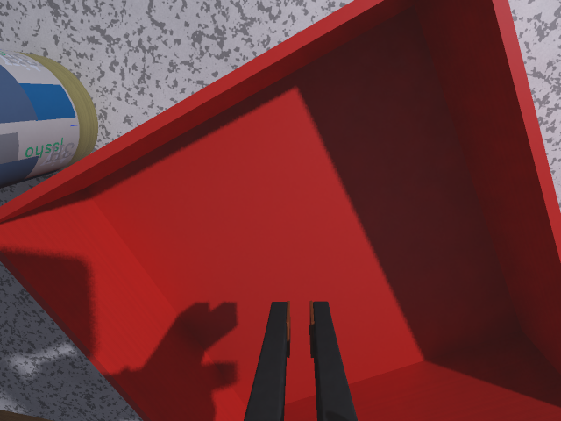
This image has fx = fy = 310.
> How far away from the viewer does the bin at pixel (335, 212) sit?
1) 18.0 cm
2) 10.4 cm
3) 6.0 cm
1
> closest to cam between the surface at (550, 267) and the surface at (505, 265)?
1) the surface at (505, 265)
2) the surface at (550, 267)
2
> Work out how far the surface at (534, 77) is from the bin at pixel (335, 212).
1) 7.6 cm
2) 18.5 cm
3) 11.9 cm
4) 4.9 cm
3
> Determine whether the surface at (189, 132) is located at a distance greater than 9 cm from the camera.
1) Yes
2) No
1
> Estimate the distance between the camera and the surface at (402, 85).
1) 32.1 cm
2) 140.9 cm
3) 15.3 cm
4) 67.2 cm
3
> From the viewpoint of this shot, is the surface at (496, 283) under 40 cm away?
1) Yes
2) No
1
> 50 cm: is the surface at (194, 295) farther than that from the camera?
1) No
2) Yes
1
